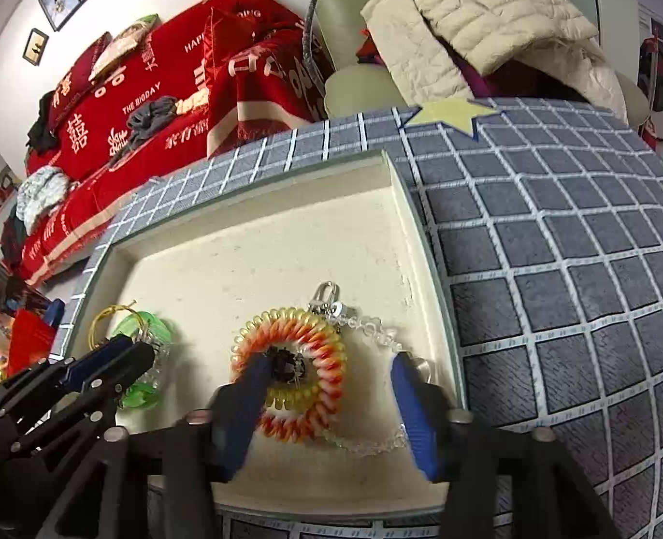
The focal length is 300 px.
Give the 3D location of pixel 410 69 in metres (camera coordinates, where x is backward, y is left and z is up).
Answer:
(-0.453, -0.149, 0.378)

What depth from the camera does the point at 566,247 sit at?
145mm

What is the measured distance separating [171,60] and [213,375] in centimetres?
160.5

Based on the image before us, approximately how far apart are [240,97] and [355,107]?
38.5cm

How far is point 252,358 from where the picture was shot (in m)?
0.114

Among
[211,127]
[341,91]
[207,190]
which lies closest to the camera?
[207,190]

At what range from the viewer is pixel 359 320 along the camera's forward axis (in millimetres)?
155

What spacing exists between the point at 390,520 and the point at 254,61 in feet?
2.935

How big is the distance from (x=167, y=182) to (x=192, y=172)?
52 millimetres

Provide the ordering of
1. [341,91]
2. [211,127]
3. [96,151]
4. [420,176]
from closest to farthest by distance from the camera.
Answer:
[420,176], [341,91], [211,127], [96,151]

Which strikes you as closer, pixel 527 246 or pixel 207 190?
pixel 527 246

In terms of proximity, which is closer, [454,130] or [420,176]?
[420,176]

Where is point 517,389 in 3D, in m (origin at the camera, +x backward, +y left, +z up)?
(-0.112, -0.089, -0.055)

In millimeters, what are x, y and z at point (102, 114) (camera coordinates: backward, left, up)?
(-1192, 1353, 952)

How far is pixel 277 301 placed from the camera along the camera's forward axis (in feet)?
0.596

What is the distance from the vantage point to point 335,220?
21.2 centimetres

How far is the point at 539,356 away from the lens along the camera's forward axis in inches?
4.60

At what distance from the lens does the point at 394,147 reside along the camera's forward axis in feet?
0.842

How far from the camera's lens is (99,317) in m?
0.183

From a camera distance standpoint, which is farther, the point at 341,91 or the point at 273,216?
the point at 341,91

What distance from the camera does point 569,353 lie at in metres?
0.111

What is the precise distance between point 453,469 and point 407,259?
5.08 inches

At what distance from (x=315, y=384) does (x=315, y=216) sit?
13.2 centimetres
